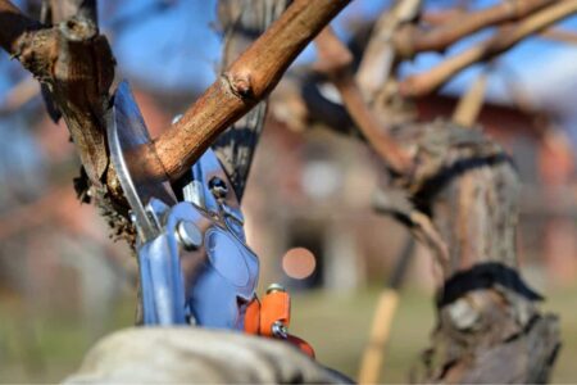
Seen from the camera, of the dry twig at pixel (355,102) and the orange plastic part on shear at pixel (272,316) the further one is the dry twig.
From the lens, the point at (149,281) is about 16 inches away.
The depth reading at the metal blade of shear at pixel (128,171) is 17 inches.
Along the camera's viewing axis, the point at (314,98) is 34 inches out.
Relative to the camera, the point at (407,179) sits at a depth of 31 inches.
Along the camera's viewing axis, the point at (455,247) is 29 inches out.
